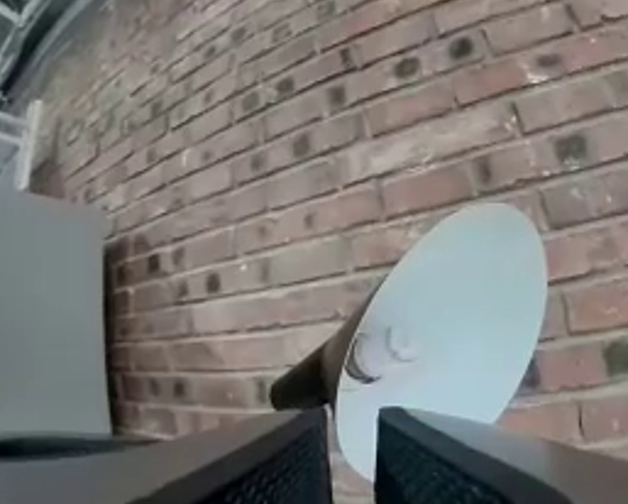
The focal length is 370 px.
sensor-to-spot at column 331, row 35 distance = 53.2 cm.
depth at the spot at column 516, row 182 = 37.7 cm.
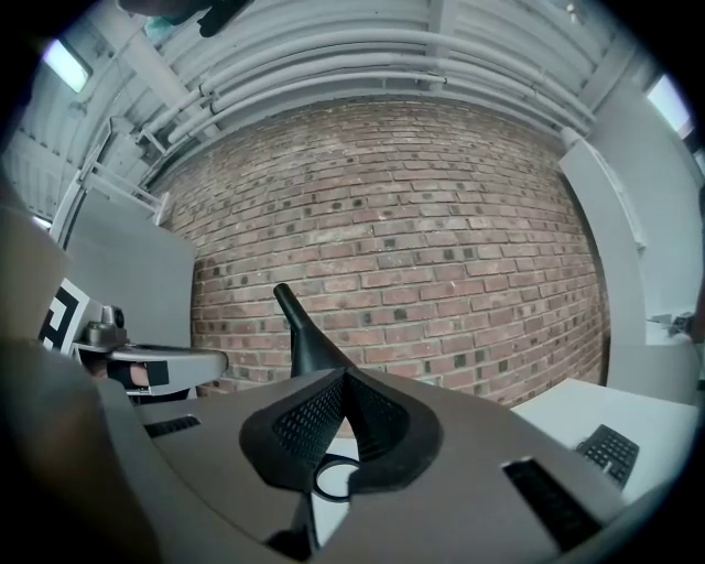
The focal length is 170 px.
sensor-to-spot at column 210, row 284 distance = 58.1 cm.
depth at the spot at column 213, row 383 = 50.5 cm.
